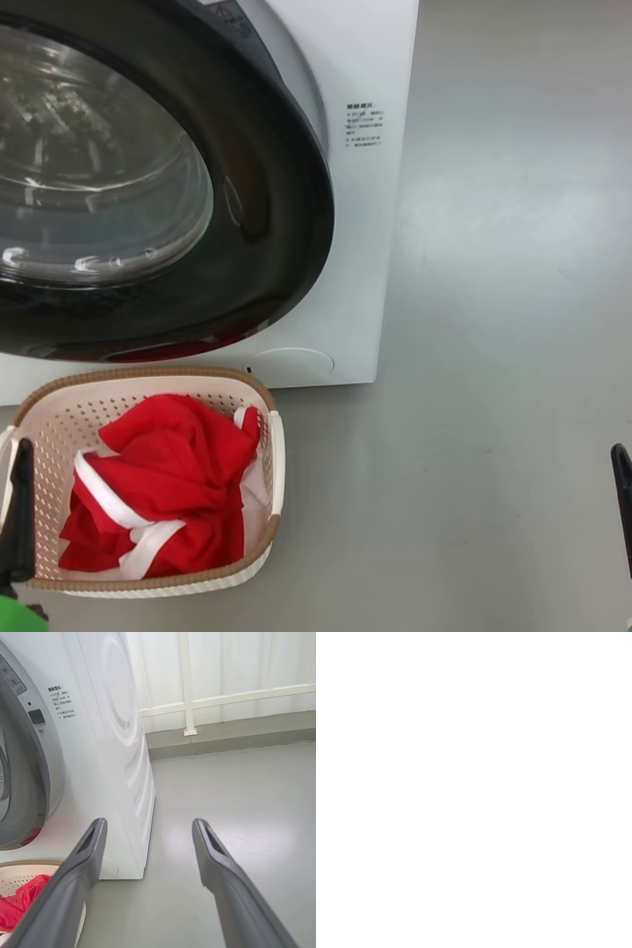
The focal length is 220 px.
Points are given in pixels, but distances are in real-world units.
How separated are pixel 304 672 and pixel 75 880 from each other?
1.497 meters

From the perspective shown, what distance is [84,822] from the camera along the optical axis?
0.468m

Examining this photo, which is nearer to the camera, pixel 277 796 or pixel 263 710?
pixel 277 796

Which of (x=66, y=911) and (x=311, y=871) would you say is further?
(x=311, y=871)

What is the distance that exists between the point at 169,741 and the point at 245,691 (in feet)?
1.578

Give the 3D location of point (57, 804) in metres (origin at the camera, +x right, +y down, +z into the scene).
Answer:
(-0.214, 0.031, 0.441)

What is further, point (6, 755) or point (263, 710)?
point (263, 710)

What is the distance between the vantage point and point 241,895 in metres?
0.067

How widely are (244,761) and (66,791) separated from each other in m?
0.938

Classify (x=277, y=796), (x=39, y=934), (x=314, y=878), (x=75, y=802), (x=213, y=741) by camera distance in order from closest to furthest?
(x=39, y=934), (x=75, y=802), (x=314, y=878), (x=277, y=796), (x=213, y=741)

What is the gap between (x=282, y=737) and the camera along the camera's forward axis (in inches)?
46.04

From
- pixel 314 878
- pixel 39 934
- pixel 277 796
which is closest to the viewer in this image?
pixel 39 934

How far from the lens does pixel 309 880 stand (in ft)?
1.791

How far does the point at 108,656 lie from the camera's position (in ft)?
1.511

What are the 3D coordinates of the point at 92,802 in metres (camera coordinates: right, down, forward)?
(-0.135, 0.025, 0.434)

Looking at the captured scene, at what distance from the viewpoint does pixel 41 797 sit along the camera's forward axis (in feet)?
1.265

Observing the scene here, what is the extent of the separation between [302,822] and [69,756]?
72.5cm

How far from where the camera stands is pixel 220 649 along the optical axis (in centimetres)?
117.9

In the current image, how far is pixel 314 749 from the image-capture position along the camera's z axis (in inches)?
43.58

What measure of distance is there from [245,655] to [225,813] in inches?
34.44

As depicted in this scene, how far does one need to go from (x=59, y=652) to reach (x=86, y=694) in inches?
2.46

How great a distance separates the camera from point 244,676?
1.233m

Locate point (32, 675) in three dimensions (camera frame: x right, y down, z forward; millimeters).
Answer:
(-183, -166, 311)
